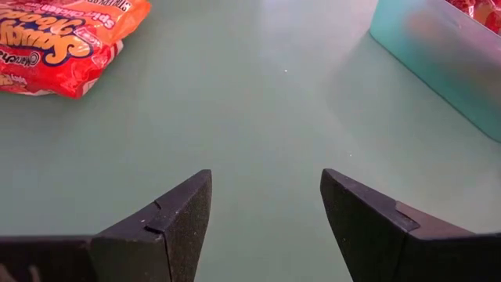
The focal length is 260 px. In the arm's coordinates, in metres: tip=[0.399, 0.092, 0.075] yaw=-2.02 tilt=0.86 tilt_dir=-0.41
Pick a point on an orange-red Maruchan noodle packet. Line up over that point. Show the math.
Orange-red Maruchan noodle packet: pixel (63, 34)
Where the gripper would land: (268, 222)
Gap right in the picture ≈ -0.152 m
Gap up in the picture ≈ 0.127 m
Picture right, in the arm's axes = (cos(yaw), sin(yaw)) = (cos(-2.02), sin(-2.02)) = (-0.434, -0.901)
Picture up, in the arm's axes = (-sin(yaw), cos(yaw)) = (0.901, -0.434)
Move = gap right × picture right + gap up × picture up = -0.152 × (-0.434, -0.901) + 0.127 × (0.901, -0.434) = (0.180, 0.082) m
New position = tip + move = (0.399, 0.092) + (0.180, 0.082) = (0.579, 0.174) m
Length of the move = √(0.180² + 0.082²) = 0.198 m
Lined up before the move (within 0.02 m)? 0.198 ≥ 0.02, so no
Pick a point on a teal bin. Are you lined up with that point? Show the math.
Teal bin: pixel (439, 41)
Where the gripper would land: (268, 222)
Gap right in the picture ≈ 0.145 m
Gap up in the picture ≈ 0.137 m
Picture right, in the arm's axes = (cos(yaw), sin(yaw)) = (cos(-2.02), sin(-2.02)) = (-0.434, -0.901)
Picture up, in the arm's axes = (-sin(yaw), cos(yaw)) = (0.901, -0.434)
Move = gap right × picture right + gap up × picture up = 0.145 × (-0.434, -0.901) + 0.137 × (0.901, -0.434) = (0.061, -0.190) m
New position = tip + move = (0.399, 0.092) + (0.061, -0.190) = (0.460, -0.098) m
Length of the move = √(0.061² + (-0.190)²) = 0.200 m
Lined up (within 0.02 m)? 0.200 ≥ 0.02, so no
